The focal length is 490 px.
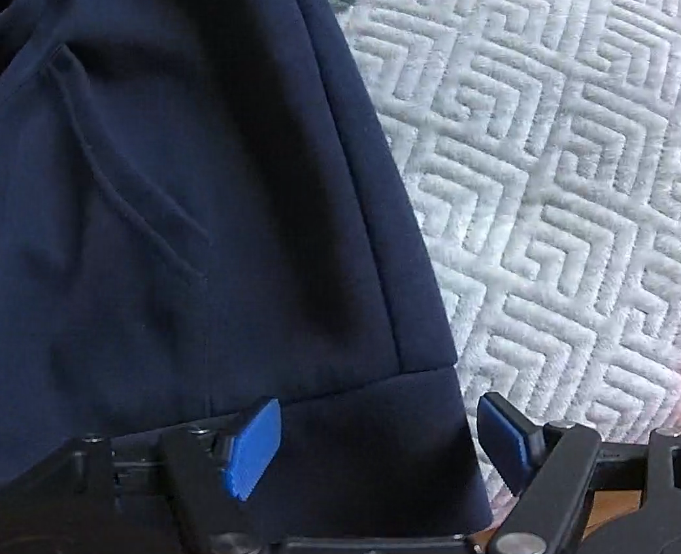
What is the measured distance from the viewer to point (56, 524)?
55 mm

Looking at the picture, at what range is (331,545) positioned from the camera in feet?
0.186

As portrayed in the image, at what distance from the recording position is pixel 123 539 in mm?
54

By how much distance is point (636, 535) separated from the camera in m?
0.050

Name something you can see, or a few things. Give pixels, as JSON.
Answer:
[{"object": "quilted cover", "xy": [603, 105]}]

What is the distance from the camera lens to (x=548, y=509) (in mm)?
61
